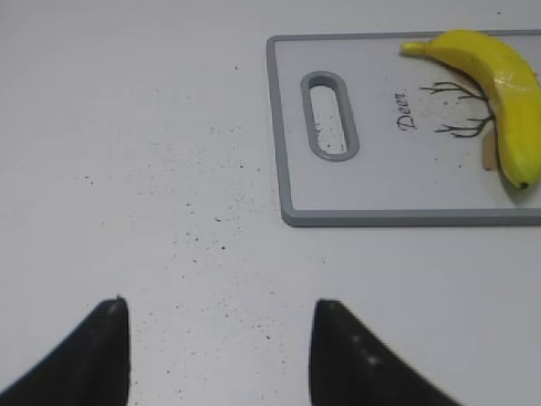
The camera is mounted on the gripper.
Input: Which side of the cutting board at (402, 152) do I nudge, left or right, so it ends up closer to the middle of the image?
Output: Right.
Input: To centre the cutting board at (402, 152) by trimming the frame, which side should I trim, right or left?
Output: Left.
